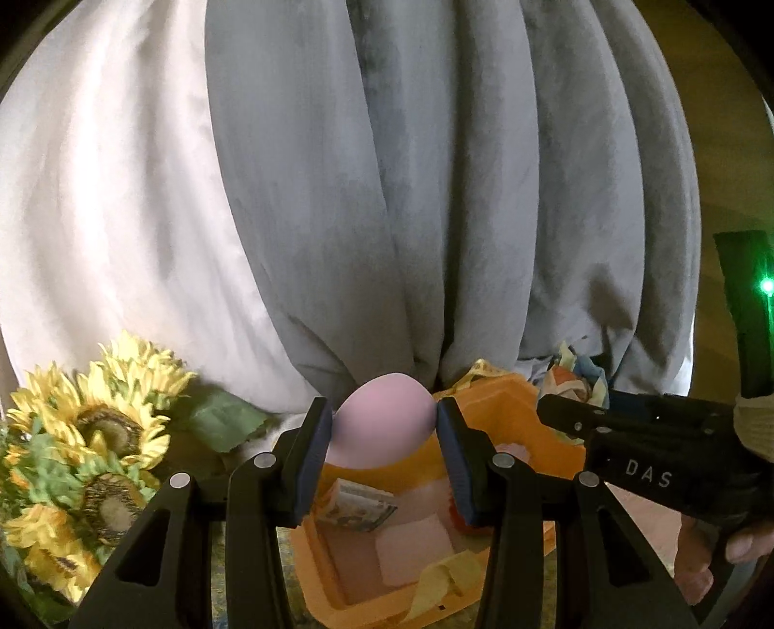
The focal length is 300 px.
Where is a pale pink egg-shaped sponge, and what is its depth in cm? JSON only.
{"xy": [382, 421], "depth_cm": 11.5}
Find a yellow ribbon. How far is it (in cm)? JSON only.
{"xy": [445, 581], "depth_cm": 12.5}
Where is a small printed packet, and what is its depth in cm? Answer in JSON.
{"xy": [358, 506], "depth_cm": 26.2}
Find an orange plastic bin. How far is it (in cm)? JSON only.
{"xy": [513, 402], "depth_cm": 33.6}
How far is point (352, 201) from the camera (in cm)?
23.5
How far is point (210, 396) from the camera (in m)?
0.269
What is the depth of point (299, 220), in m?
0.241
